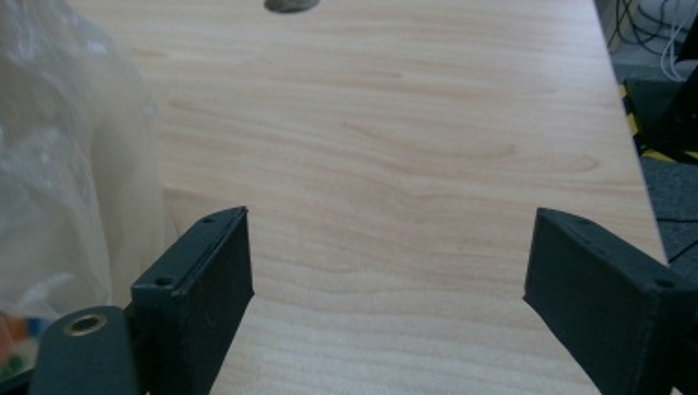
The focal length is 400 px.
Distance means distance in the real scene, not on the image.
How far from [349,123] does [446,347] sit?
5.38 inches

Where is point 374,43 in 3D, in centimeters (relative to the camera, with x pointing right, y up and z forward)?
(1.8, 11.2, 29.5)

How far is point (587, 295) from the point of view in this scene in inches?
3.06

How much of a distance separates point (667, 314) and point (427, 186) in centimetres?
14.7

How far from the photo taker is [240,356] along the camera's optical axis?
16.0 centimetres

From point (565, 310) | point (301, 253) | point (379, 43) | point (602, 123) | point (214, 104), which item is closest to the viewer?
point (565, 310)

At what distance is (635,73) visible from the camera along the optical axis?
1.196 metres

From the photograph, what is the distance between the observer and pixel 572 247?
0.268ft

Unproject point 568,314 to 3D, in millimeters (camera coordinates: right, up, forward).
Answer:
(47, -25, 84)

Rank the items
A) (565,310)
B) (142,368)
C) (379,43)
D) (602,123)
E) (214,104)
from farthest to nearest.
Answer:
(379,43), (214,104), (602,123), (565,310), (142,368)

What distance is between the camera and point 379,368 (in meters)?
0.154

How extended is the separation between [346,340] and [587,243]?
0.352ft

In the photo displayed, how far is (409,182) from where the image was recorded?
0.210 meters

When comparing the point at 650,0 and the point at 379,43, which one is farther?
the point at 650,0

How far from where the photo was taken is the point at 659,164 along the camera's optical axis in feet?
3.663

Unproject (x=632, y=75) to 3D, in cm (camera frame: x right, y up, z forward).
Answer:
(84.5, 36.6, 119.2)

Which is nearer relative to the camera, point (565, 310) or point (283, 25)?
point (565, 310)

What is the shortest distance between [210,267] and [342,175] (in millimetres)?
142

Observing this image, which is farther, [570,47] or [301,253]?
[570,47]

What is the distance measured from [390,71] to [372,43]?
0.125 ft

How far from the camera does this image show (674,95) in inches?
41.69

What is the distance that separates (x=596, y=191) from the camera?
0.655 feet

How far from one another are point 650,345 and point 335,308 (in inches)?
4.77
